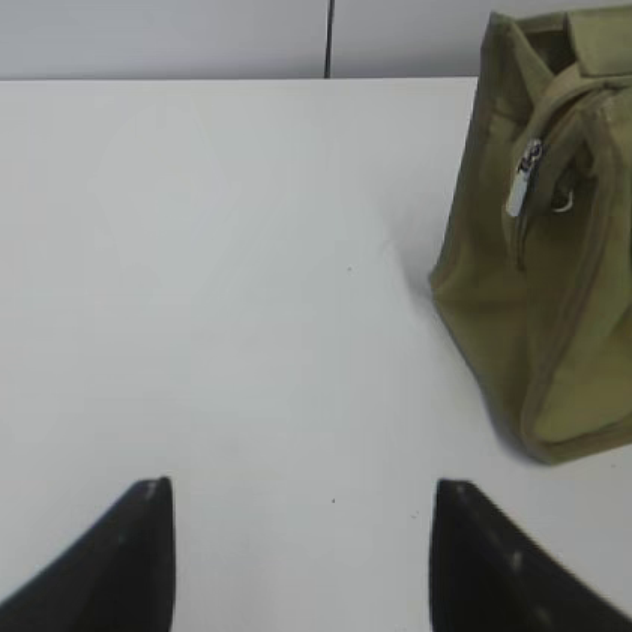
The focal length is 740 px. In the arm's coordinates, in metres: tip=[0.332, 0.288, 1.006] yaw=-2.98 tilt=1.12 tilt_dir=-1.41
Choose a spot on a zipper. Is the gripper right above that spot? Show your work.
Zipper: at (520, 192)
Going straight down, the gripper lands: below the image
Gap right in the image ≈ 0.110 m
Gap up in the image ≈ 0.241 m
Image right, in the arm's axes = (cos(yaw), sin(yaw)) = (cos(-2.98), sin(-2.98)) = (-0.987, -0.161)
Image up, in the arm's axes = (-sin(yaw), cos(yaw)) = (0.161, -0.987)
Move = gap right × image right + gap up × image up = 0.110 × (-0.987, -0.161) + 0.241 × (0.161, -0.987) = (-0.070, -0.256) m
Target = tip + move = (0.332, 0.288) + (-0.070, -0.256) = (0.262, 0.032) m
Distance to move = √((-0.070)² + (-0.256)²) = 0.265 m
Lined up (within 0.02 m)? 0.265 ≥ 0.02, so no
